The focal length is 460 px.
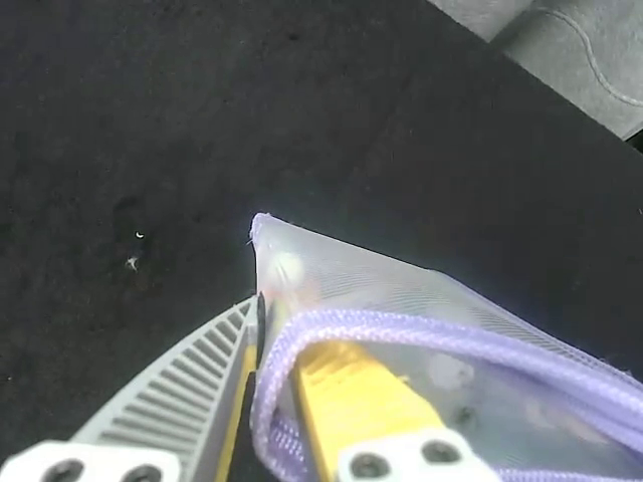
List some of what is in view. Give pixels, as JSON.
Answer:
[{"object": "pouch", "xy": [402, 301]}]

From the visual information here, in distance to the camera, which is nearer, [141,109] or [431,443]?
[431,443]

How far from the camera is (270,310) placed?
13.0 centimetres

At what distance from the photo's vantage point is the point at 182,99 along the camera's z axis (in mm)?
259

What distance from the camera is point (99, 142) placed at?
0.25 metres

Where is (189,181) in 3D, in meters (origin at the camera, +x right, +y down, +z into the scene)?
(-0.068, -0.031, 0.258)

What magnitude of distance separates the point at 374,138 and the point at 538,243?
12.2 centimetres

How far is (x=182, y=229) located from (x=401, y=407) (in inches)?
7.77

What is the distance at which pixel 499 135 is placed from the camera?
0.28 metres

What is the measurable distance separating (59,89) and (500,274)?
276 mm

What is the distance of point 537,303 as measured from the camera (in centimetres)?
28.5

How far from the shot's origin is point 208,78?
26.2 centimetres

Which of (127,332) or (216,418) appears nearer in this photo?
(216,418)

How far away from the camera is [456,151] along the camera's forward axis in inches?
11.03

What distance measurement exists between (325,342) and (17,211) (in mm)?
218

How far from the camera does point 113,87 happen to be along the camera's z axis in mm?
255

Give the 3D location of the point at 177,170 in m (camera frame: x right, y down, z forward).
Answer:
(-0.075, -0.037, 0.257)
